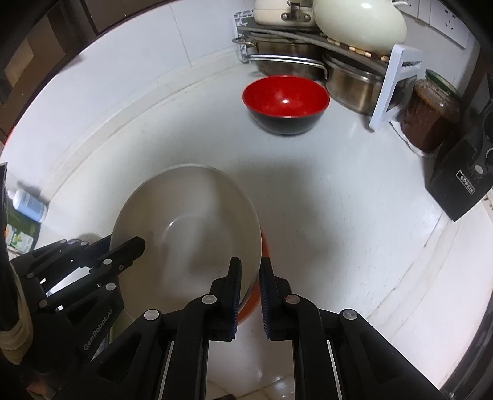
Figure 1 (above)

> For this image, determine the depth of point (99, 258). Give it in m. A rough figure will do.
0.10 m
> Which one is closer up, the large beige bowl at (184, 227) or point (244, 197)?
point (244, 197)
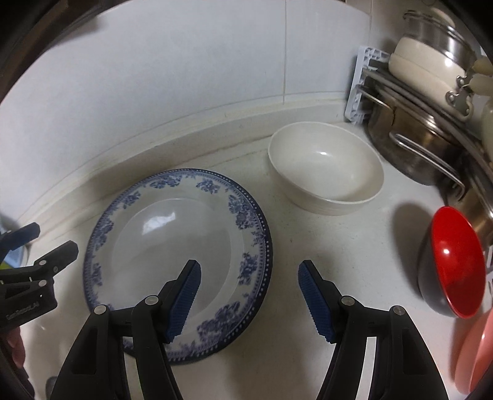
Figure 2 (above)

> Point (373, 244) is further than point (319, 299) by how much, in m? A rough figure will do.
0.10 m
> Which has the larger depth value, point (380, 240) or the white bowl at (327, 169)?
the white bowl at (327, 169)
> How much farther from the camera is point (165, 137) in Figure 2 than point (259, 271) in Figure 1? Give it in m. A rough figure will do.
0.12 m
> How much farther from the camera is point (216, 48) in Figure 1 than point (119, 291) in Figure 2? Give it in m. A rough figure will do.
0.19 m
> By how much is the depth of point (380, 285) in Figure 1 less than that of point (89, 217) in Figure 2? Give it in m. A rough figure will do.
0.05 m
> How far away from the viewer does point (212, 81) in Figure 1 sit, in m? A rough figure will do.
0.38 m
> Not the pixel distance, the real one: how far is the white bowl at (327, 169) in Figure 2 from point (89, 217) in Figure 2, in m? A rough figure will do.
0.35 m
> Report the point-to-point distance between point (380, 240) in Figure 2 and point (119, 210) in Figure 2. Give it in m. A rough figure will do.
0.32 m
